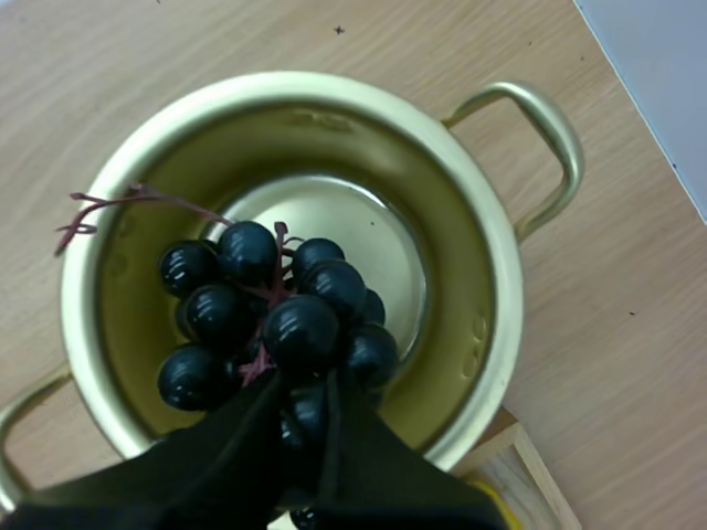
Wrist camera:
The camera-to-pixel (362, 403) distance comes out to 9.5 cm.
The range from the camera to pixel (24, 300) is 21.7 cm.
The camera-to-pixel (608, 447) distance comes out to 22.9 cm.
